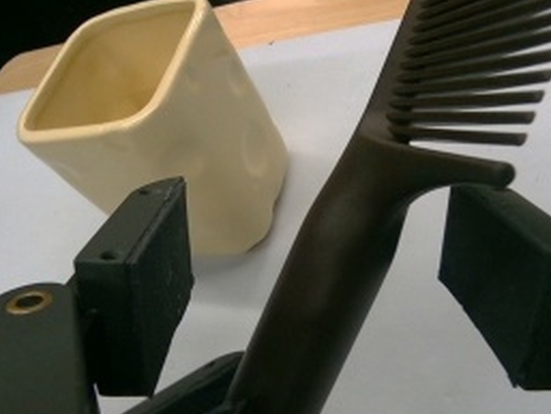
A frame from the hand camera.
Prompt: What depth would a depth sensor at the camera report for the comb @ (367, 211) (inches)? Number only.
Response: 3.5

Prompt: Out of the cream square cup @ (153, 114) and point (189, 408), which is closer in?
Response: point (189, 408)

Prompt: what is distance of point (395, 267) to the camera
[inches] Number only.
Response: 8.8

